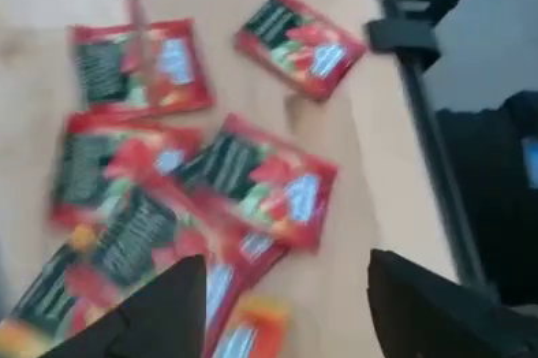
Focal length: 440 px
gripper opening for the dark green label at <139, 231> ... 0.027 meters.
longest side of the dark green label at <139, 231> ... 0.045 meters.
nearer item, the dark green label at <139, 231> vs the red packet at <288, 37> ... The dark green label.
